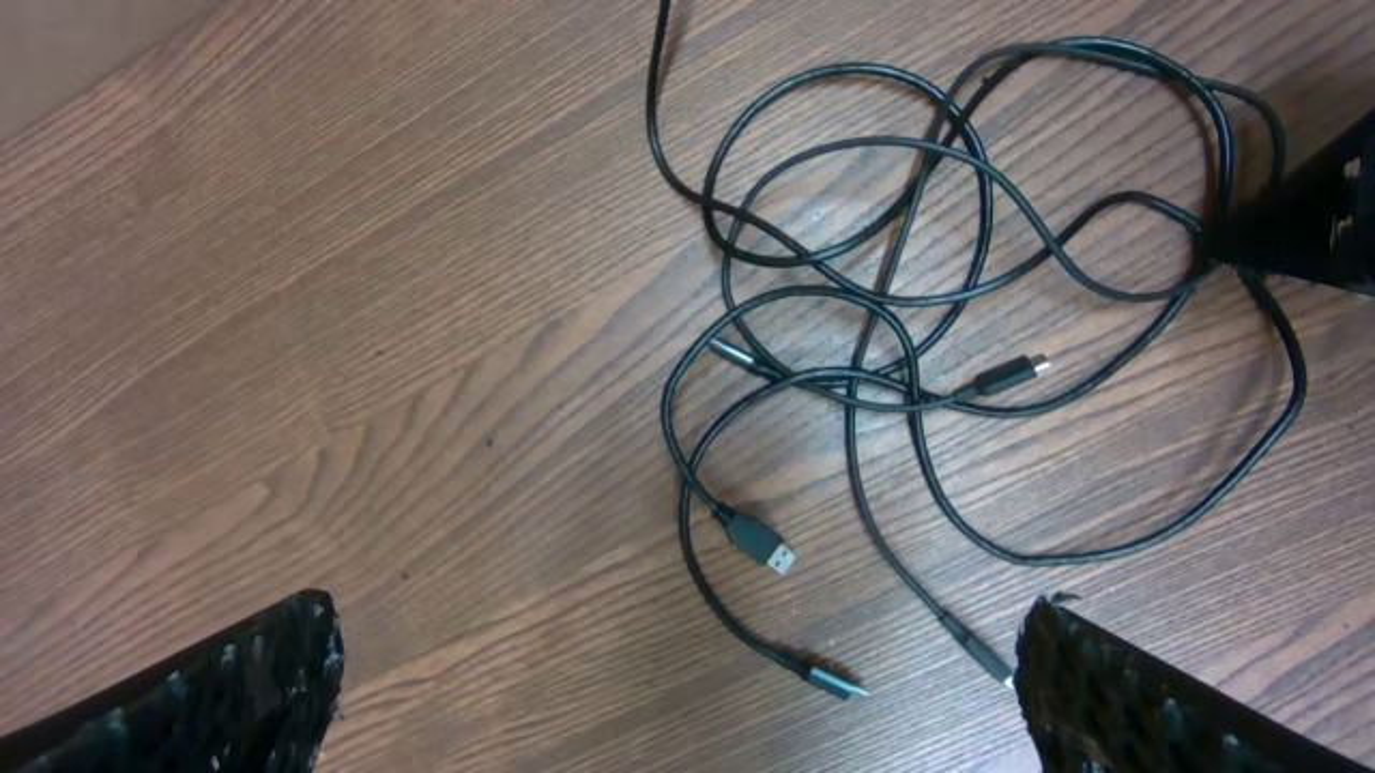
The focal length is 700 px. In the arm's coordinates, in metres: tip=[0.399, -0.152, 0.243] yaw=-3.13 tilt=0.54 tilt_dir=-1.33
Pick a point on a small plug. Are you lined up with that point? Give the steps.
Small plug: at (757, 537)
Where the gripper would land: (755, 489)
Offset right in the image ~ 0.001 m
Offset up in the image ~ -0.021 m
Image right, in the arm's axes = (cos(yaw), sin(yaw)) = (cos(-3.13), sin(-3.13)) = (-1.000, -0.012)
Image up, in the arm's axes = (-sin(yaw), cos(yaw)) = (0.012, -1.000)
Move = offset right * image right + offset up * image up = 0.001 * (-1.000, -0.012) + (-0.021) * (0.012, -1.000) = (-0.001, 0.021) m
Target = tip + move = (0.399, -0.152) + (-0.001, 0.021) = (0.398, -0.131) m
Distance to move = sqrt((-0.001)**2 + 0.021**2) = 0.021 m
Lined up (within 0.02 m)? 0.021 >= 0.02, so no
